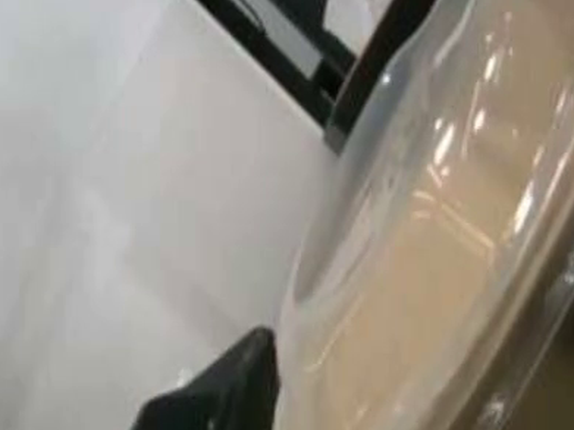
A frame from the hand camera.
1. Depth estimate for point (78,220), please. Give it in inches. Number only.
26.9
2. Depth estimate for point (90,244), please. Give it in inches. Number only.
26.9
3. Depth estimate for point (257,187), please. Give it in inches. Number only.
25.8
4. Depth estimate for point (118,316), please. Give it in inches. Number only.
27.0
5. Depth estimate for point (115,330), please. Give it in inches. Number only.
27.1
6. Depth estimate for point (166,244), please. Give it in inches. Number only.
26.0
